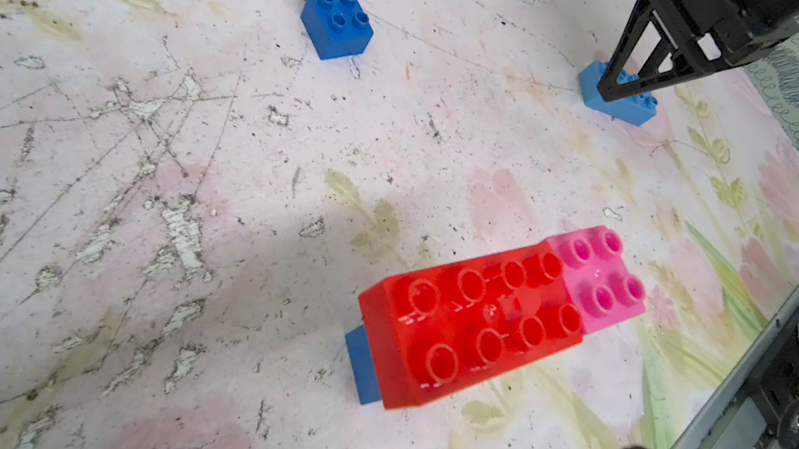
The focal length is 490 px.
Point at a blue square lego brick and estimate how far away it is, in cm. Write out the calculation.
Location: (333, 16)
Edges: (307, 32), (365, 14)
Apparent size = sqrt((365 - 307)^2 + (32 - 14)^2) = 61 px
Physical size ≈ 3.6 cm
Depth = focal length * physical size / apparent size = 490 * 3.6 / 61 = 28.9 cm
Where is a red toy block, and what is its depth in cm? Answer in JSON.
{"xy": [463, 320], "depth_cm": 13.8}
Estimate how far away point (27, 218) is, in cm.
19.8
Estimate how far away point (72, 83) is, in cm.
22.7
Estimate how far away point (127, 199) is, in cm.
21.8
